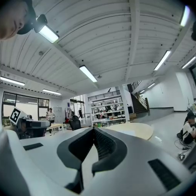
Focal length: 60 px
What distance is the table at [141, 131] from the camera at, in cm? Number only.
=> 72.8
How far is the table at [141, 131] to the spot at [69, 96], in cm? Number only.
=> 530.3
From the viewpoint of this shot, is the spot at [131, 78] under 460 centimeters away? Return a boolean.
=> true
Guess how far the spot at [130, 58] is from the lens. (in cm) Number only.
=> 171.7
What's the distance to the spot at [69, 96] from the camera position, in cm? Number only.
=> 484.7
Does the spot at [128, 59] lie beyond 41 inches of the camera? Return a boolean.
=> true
